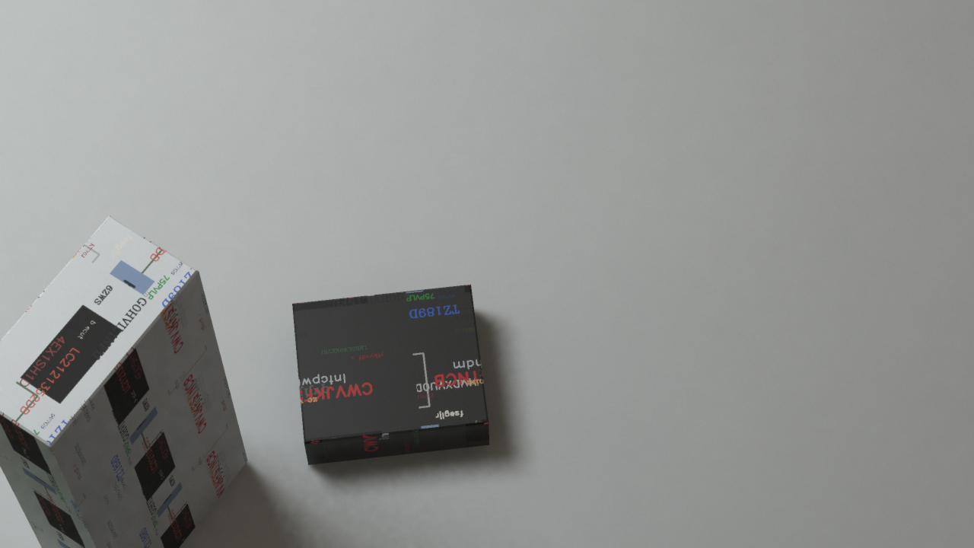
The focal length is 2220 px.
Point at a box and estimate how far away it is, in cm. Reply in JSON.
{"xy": [389, 374], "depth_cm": 93.1}
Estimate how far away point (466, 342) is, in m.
0.938
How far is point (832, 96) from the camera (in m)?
1.022
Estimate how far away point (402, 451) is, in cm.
93.6
